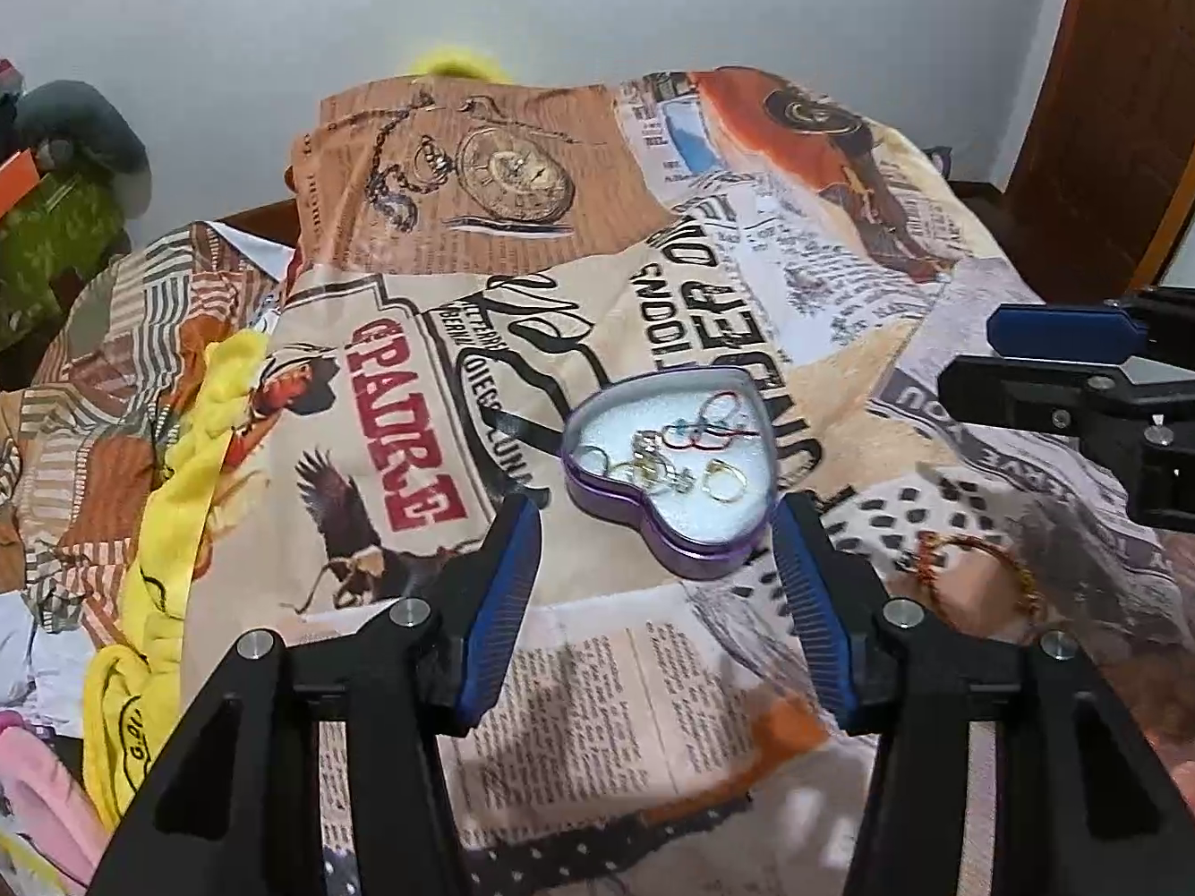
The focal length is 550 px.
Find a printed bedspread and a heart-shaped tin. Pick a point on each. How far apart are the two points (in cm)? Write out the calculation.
Printed bedspread: at (622, 687), depth ≈ 18.8 cm
Heart-shaped tin: at (673, 473), depth ≈ 24.5 cm
Gap across the image ≈ 8.0 cm
Depth gap = 24.5 - 18.8 = 5.7 cm
Straight-line distance = sqrt(gap across the image^2 + depth gap^2) = sqrt(8.0^2 + 5.7^2) = 9.8 cm
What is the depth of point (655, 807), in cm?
15.1
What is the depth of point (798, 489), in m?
0.26
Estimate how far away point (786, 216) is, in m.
0.45
